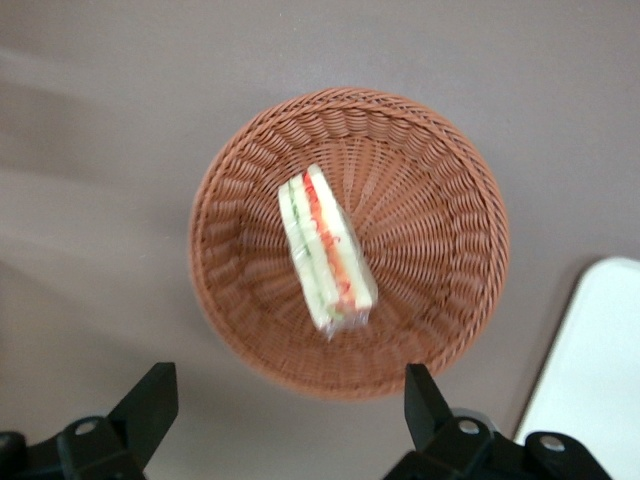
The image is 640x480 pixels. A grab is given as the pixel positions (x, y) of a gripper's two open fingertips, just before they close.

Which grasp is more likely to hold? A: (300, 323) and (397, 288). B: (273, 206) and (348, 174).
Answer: A

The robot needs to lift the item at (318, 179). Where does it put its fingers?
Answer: [[289, 276], [369, 254]]

